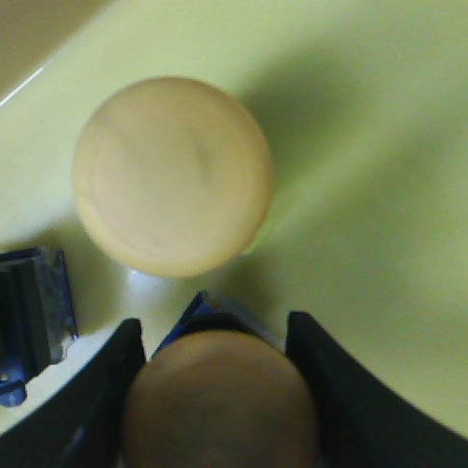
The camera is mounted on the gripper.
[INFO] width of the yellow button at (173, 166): 1.5 in
